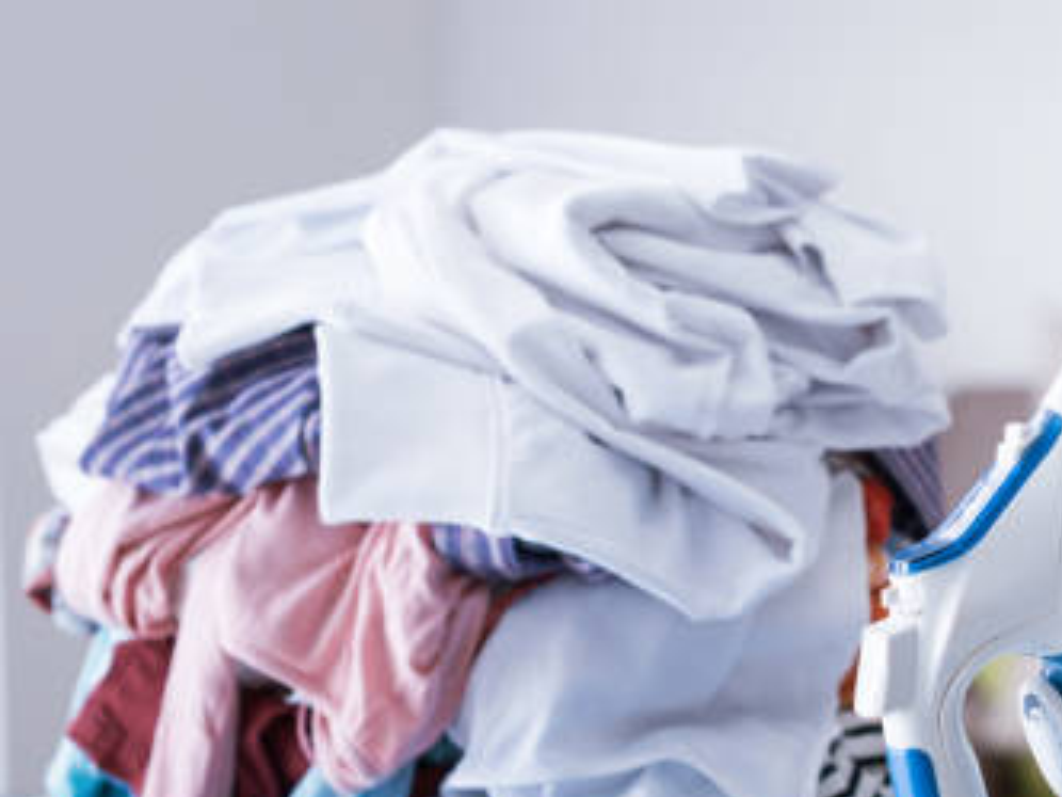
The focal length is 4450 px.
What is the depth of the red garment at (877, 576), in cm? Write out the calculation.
Edge pixels: (875, 475), (852, 709)
Actual size ≈ 12.4 cm
Size in pixels = √((875 − 852)² + (709 − 475)²) = 235 px
Distance = focal length × actual size ÷ size in pixels = 4450 × 12.4 ÷ 235 = 234.8 cm
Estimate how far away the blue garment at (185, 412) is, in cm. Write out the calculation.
Edge pixels: (81, 452), (319, 451)
Actual size ≈ 12.2 cm
Size in pixels = √((319 − 81)² + (452 − 451)²) = 238 px
Distance = focal length × actual size ÷ size in pixels = 4450 × 12.2 ÷ 238 = 228.1 cm
